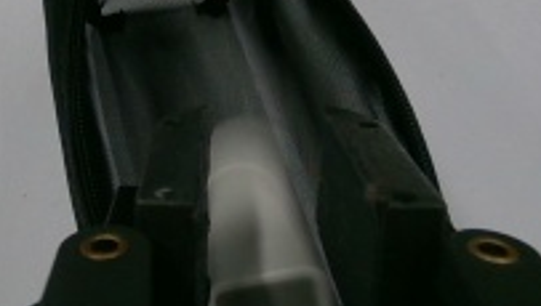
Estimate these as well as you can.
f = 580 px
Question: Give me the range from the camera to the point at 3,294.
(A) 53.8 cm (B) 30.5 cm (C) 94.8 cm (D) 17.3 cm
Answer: D

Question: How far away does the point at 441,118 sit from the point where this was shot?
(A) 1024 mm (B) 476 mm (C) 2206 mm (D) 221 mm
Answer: D

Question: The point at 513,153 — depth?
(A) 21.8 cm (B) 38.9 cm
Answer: A

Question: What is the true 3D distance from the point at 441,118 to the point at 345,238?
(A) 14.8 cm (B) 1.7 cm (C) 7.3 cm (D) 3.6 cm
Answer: A

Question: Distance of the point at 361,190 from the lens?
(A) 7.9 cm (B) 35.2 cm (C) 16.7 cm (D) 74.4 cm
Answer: A

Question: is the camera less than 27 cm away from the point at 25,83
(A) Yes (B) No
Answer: A

